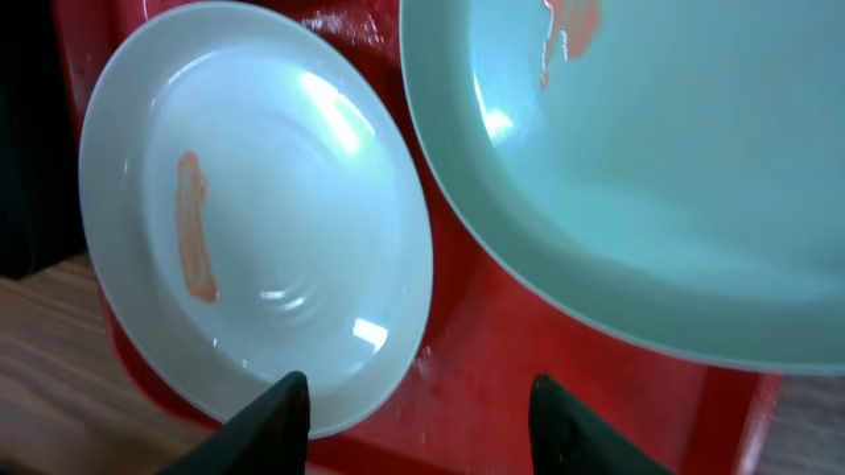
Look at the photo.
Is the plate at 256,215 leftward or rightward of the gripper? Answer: left
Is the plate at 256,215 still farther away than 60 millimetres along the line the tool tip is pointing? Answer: yes
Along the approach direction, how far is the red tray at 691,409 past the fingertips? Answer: about 0.041 metres
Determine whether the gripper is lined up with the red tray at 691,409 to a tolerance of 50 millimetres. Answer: no
